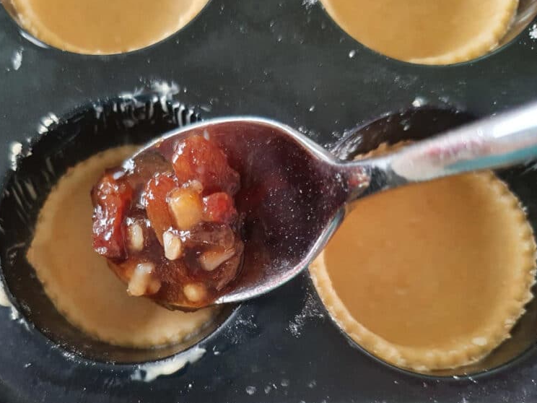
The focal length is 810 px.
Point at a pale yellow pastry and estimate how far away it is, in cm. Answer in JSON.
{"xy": [429, 272], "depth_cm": 22.9}
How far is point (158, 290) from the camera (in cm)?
20.7
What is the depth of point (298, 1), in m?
0.219
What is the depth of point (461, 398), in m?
0.204
